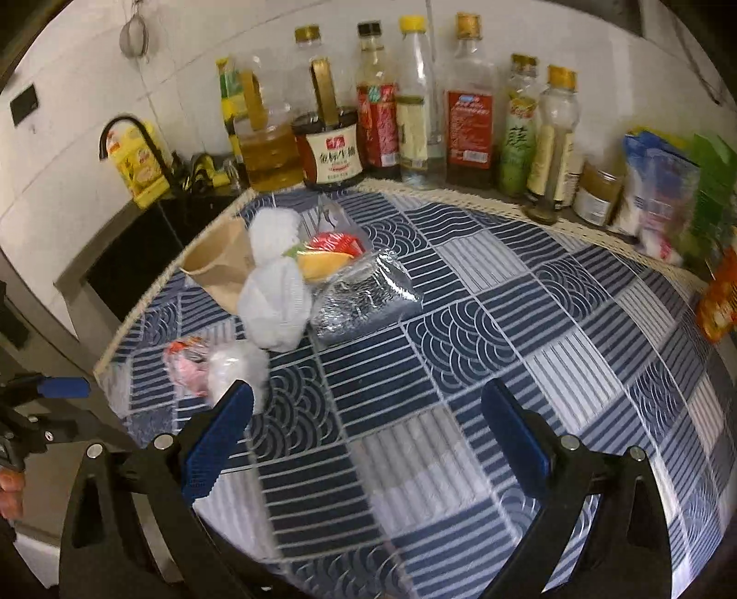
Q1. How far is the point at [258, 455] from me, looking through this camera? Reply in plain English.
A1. 0.177 meters or so.

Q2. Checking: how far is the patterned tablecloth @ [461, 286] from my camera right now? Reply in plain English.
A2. I'd estimate 0.251 meters.

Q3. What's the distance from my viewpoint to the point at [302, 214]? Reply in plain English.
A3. Roughly 0.367 meters.

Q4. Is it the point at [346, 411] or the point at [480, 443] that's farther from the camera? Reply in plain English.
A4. The point at [346, 411] is further.

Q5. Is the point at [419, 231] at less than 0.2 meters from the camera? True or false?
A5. false

